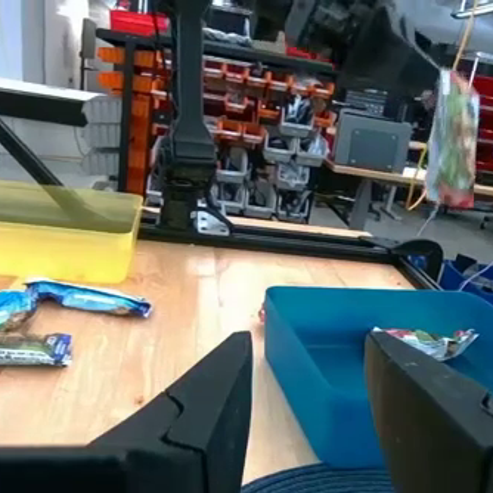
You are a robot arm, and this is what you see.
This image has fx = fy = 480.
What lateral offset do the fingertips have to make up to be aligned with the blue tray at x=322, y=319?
Should be 4.9 cm to the right.
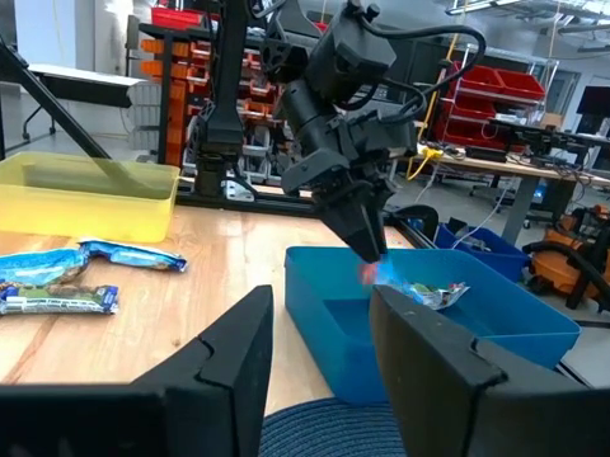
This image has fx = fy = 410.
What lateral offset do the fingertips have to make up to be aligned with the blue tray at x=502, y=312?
Should be 24.2 cm to the right.
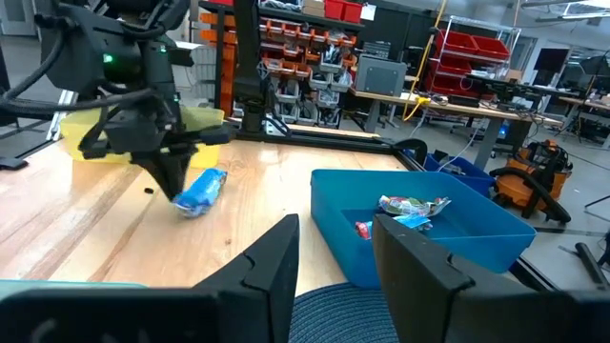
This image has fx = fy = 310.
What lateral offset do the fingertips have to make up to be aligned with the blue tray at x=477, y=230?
Should be 24.6 cm to the right.
